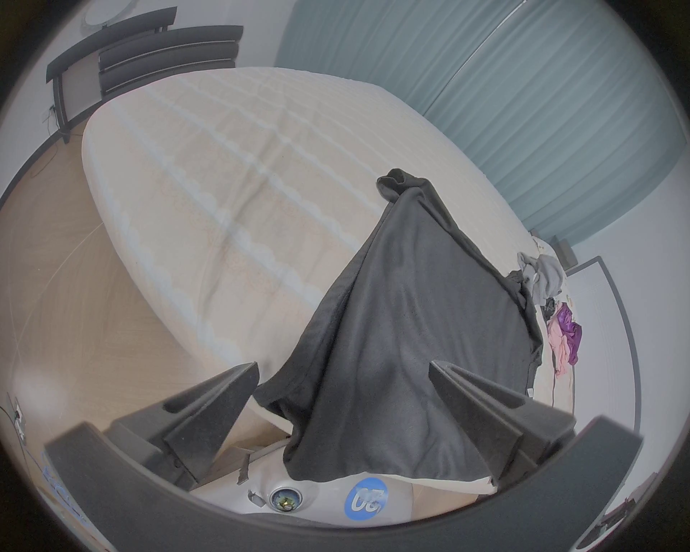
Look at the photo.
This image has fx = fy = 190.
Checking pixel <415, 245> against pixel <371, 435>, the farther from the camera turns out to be pixel <415, 245>.
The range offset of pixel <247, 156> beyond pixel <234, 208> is 1.2in.
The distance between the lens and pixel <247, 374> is 3.2in.
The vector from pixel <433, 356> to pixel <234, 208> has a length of 9.7in.
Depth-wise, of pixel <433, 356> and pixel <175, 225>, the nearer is pixel <175, 225>.
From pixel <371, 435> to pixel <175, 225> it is 9.5in.
